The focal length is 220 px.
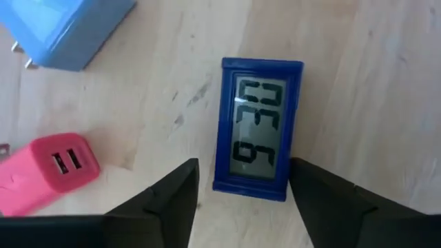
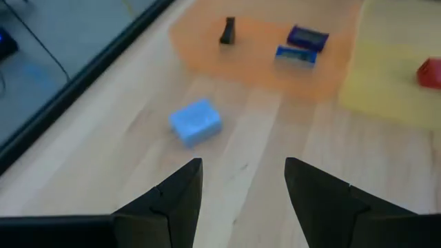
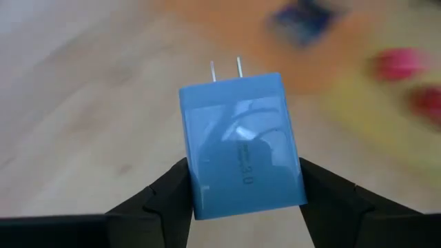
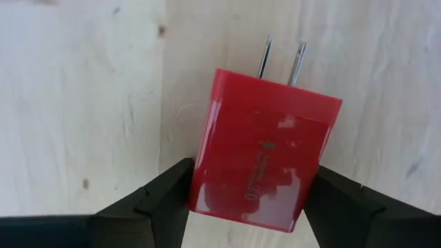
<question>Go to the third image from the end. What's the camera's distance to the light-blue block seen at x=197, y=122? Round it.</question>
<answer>Depth: 11 in.</answer>
